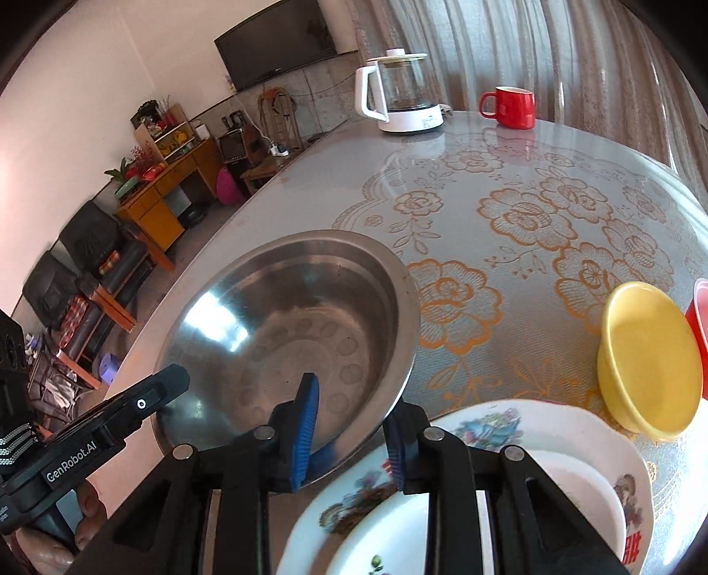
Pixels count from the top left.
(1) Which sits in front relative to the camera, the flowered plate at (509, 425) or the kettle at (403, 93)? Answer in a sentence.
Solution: When the flowered plate at (509, 425) and the kettle at (403, 93) are compared by distance to the camera, the closer is the flowered plate.
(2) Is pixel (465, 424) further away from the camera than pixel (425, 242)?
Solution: No
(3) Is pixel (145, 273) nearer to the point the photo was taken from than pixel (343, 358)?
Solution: No
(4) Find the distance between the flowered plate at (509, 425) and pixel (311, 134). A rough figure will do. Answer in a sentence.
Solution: The segment joining the flowered plate at (509, 425) and pixel (311, 134) has a length of 2.28 m.
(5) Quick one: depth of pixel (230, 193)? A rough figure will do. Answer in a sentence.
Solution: The estimated depth of pixel (230, 193) from the camera is 2.26 m.
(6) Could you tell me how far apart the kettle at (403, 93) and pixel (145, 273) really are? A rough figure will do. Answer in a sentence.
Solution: From the kettle at (403, 93) to pixel (145, 273) it is 2.71 m.
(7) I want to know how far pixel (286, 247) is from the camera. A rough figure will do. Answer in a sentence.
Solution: In this image, the depth of pixel (286, 247) is roughly 0.19 m.
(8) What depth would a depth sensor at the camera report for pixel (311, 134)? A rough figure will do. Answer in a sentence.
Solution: Pixel (311, 134) is at a depth of 1.83 m.
